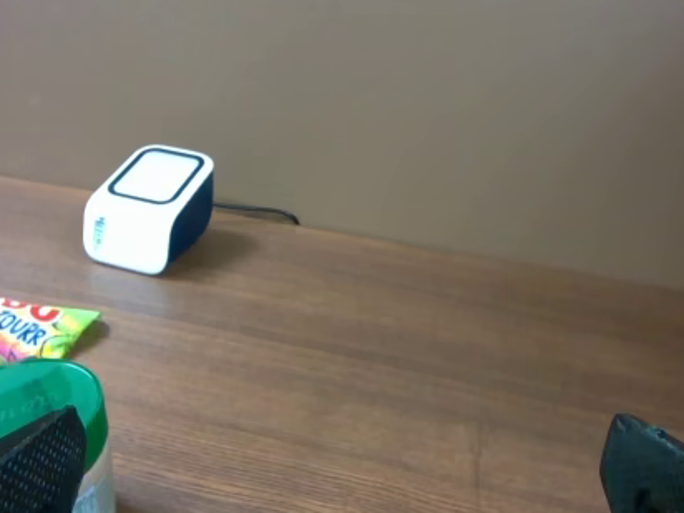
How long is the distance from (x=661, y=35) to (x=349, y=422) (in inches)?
18.04

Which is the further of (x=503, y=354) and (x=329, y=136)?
(x=329, y=136)

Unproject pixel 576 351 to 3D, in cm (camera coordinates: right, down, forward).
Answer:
(20.5, 8.2, 47.0)

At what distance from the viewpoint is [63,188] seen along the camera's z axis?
2.163ft

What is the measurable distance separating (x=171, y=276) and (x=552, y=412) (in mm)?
344

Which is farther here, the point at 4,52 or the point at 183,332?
the point at 4,52

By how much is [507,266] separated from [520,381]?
20.8 cm

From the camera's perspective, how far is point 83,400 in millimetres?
237

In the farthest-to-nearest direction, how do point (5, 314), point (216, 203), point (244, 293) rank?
point (216, 203), point (244, 293), point (5, 314)

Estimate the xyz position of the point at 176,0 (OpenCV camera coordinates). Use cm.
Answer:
(-17.3, -26.8, 55.3)

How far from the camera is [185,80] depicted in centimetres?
58.9

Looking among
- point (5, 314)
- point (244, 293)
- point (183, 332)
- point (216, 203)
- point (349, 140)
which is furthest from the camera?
point (216, 203)

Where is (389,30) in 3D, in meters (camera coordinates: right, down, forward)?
(0.048, -0.228, 0.535)

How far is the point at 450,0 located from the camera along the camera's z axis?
20.24 inches

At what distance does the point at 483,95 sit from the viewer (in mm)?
548

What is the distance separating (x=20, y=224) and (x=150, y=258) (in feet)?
0.59

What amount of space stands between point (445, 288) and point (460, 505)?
10.25 inches

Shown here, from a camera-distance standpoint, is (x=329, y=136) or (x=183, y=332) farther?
(x=329, y=136)

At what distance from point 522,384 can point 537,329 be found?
0.09 meters

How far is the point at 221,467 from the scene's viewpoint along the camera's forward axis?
316mm

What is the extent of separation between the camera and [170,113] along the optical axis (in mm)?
609

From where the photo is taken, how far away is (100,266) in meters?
0.51

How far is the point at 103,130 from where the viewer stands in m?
0.63
